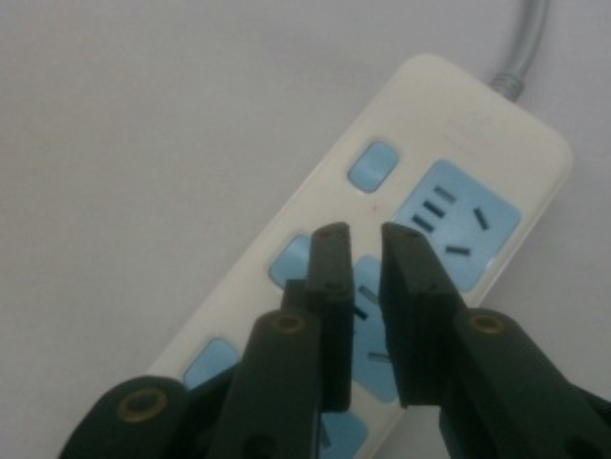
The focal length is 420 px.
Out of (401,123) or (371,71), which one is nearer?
(401,123)

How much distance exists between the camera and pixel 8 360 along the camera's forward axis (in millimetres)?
165

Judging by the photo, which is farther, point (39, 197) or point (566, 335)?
point (39, 197)

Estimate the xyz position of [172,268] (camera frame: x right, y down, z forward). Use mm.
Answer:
(-53, 16, 168)

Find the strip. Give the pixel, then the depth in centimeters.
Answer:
(457, 123), 14.3 centimeters

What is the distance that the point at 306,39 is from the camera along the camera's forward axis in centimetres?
18.6

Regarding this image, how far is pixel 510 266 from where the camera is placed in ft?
0.52

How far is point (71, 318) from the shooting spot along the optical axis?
6.57 inches

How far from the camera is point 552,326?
15.4 cm

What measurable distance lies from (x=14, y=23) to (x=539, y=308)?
0.26 meters

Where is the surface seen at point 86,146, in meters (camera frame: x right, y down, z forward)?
(-0.093, -0.035, 0.182)

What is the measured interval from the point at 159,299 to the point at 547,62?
192mm

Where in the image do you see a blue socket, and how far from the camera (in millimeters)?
(373, 335), 129 millimeters

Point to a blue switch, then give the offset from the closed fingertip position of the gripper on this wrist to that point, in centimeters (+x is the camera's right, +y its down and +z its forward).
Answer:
(373,165), offset (0.8, -2.8, 2.9)

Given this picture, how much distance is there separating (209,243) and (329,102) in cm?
7.9

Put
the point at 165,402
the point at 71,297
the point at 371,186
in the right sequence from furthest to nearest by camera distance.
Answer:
1. the point at 71,297
2. the point at 371,186
3. the point at 165,402

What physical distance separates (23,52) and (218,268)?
5.32 inches

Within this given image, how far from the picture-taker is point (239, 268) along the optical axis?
13.7 centimetres

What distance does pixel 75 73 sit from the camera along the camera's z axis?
0.19 m

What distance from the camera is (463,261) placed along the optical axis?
5.17 inches
